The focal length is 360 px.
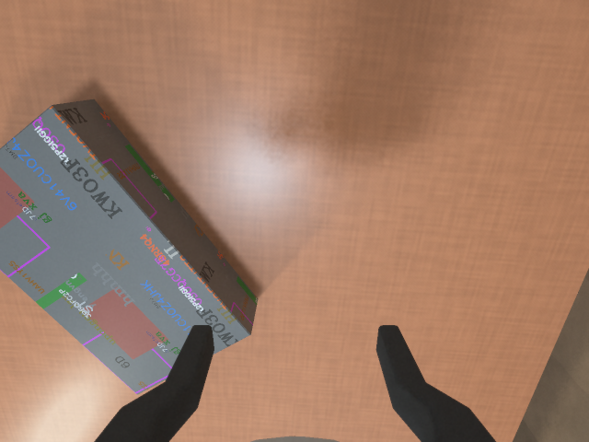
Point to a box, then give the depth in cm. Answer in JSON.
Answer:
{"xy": [111, 247], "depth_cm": 24.4}

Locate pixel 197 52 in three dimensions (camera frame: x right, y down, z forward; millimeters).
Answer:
(-65, -113, 240)

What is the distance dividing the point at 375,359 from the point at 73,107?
31.6 cm

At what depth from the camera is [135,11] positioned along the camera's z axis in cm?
23.1

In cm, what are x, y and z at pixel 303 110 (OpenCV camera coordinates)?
(0.6, -7.7, 25.3)

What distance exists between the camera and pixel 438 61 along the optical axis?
238 millimetres

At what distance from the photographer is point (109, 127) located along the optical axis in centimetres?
25.0

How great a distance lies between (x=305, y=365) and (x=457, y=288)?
0.512ft

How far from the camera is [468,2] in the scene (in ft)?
0.739

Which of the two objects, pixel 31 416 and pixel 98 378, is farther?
pixel 31 416

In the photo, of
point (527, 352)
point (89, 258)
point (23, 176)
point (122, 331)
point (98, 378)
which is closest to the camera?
point (23, 176)

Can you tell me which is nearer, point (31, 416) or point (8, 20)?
point (8, 20)

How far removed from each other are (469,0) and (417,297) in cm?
22.2

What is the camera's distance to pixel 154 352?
0.279m

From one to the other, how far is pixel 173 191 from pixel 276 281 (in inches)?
4.41

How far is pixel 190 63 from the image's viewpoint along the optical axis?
243mm

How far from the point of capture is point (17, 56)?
243 mm

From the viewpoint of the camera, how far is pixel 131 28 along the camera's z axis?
235 millimetres
